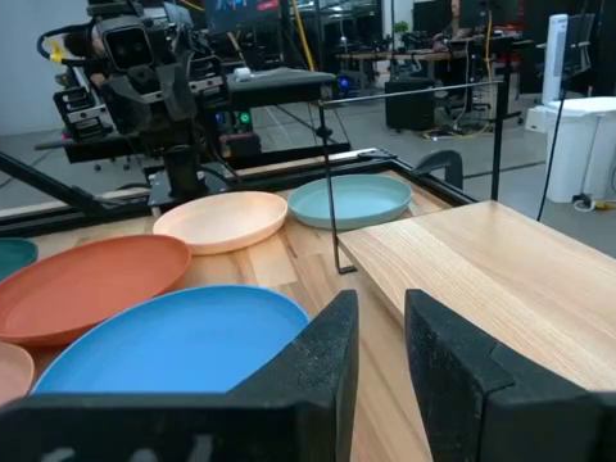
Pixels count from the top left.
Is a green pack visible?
No
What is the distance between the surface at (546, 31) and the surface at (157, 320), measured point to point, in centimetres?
502.7 centimeters
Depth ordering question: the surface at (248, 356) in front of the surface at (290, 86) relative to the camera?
Yes
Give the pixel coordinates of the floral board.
Not visible
